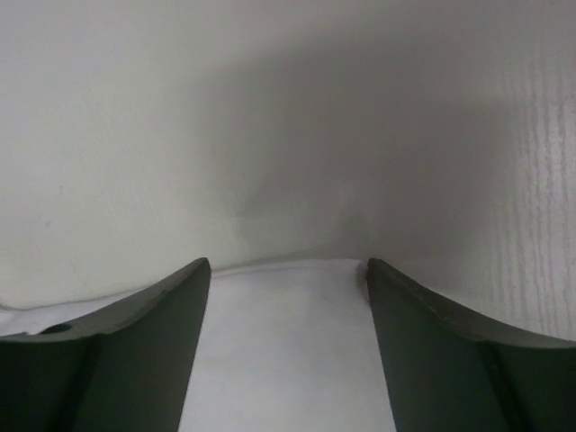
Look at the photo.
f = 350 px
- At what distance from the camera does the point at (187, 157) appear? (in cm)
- approximately 18.3 centimeters
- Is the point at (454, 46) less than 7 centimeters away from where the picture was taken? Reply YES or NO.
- NO
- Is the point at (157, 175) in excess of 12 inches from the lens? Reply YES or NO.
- NO
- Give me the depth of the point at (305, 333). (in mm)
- approximately 193 millimeters
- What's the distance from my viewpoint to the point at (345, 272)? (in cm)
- approximately 16.9 centimeters
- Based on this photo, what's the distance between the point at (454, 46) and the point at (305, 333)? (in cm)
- approximately 15.0 centimeters
